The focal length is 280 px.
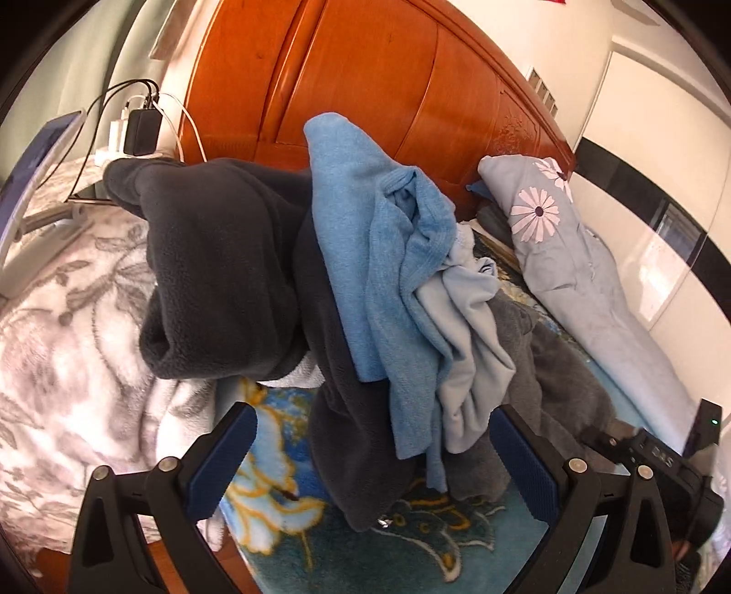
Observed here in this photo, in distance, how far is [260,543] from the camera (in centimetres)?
11.4

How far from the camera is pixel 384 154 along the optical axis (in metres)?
0.16

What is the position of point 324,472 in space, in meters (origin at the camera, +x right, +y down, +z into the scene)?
(-0.027, 0.090, 0.147)

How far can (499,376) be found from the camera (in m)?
0.15

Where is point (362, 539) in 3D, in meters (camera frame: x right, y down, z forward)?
(-0.004, 0.135, 0.134)

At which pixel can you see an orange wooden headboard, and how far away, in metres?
(366,92), 0.370 metres

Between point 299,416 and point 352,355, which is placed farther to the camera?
point 299,416

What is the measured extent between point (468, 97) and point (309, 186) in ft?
1.91

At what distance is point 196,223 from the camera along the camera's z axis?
93mm

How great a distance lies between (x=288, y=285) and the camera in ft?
0.54

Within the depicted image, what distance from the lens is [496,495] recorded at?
0.491ft

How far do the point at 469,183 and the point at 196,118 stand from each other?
27.22 inches

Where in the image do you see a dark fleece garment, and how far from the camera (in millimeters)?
(219, 274), 101 millimeters

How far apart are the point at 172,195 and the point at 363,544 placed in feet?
0.70

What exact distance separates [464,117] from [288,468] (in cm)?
73.3

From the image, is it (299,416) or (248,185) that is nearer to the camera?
(248,185)

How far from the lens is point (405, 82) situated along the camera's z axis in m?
0.39

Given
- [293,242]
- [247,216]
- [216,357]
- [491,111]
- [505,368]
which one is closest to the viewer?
[216,357]

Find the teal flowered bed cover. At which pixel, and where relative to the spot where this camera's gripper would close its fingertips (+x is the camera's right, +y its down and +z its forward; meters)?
(411,544), offset (0.028, 0.111, 0.007)

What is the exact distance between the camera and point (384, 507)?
0.427 ft

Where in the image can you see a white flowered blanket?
[69,343]
